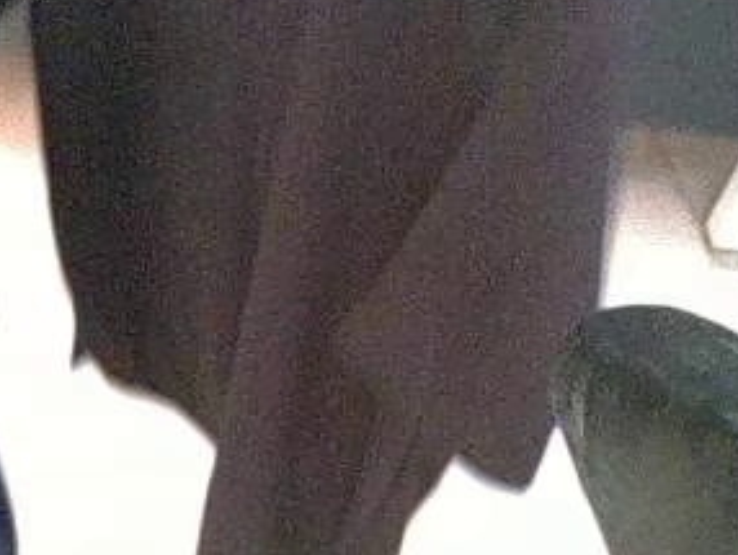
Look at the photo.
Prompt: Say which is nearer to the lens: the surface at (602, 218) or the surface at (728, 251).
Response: the surface at (602, 218)

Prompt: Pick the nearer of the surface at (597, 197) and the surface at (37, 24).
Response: the surface at (597, 197)

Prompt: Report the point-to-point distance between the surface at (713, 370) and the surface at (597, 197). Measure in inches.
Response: 11.3 in

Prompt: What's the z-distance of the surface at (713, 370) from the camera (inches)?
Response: 3.5 in

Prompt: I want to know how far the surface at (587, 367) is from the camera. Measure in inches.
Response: 4.1 in

